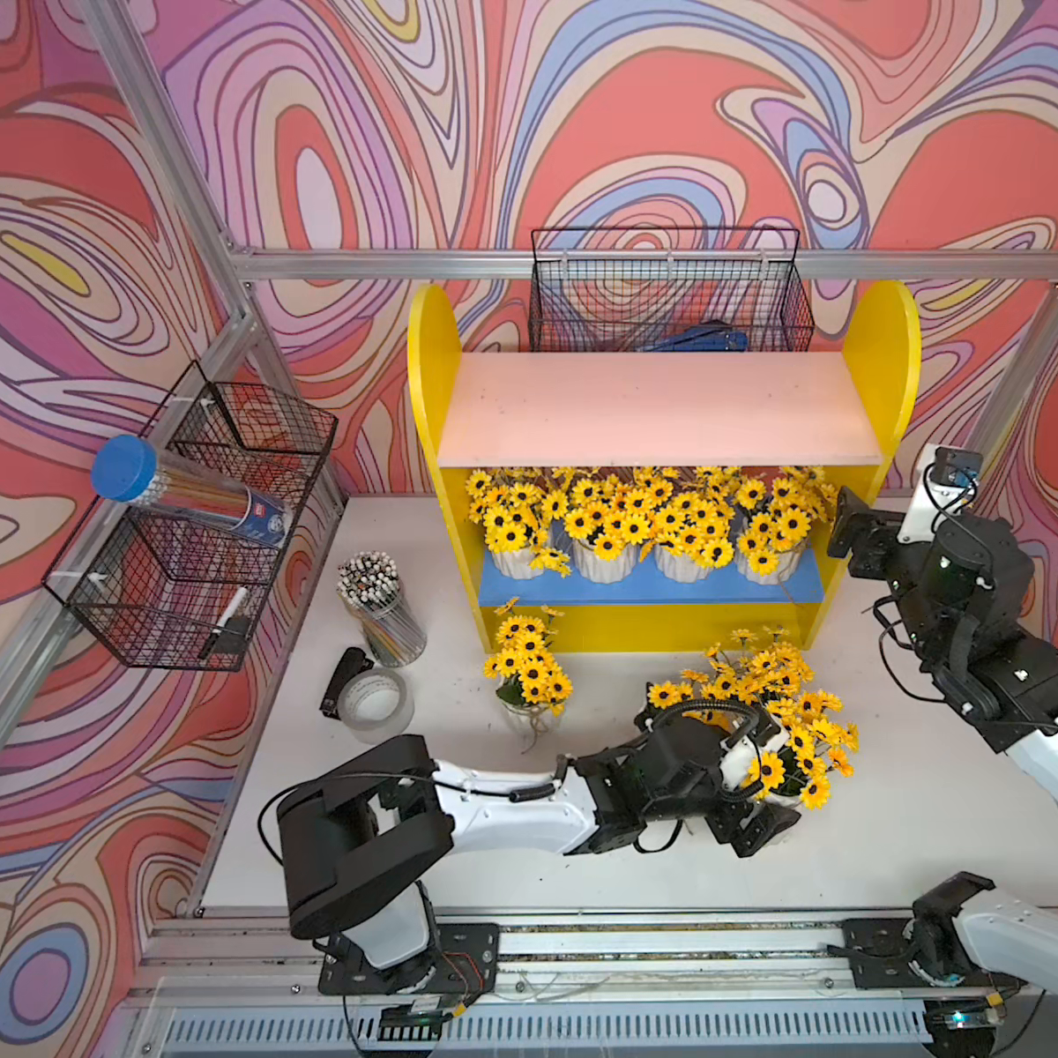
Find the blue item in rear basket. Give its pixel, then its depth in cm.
(718, 336), 89.6 cm
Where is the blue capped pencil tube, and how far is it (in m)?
(133, 472), 0.625 m
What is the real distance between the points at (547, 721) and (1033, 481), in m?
0.855
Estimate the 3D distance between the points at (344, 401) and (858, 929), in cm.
107.9
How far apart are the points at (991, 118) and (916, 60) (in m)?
0.124
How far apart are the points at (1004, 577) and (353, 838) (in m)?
0.503
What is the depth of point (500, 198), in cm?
86.9
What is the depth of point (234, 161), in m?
0.819
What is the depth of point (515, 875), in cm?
93.5
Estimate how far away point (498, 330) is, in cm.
100.9
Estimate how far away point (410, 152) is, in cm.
82.4
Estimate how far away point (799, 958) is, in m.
0.761
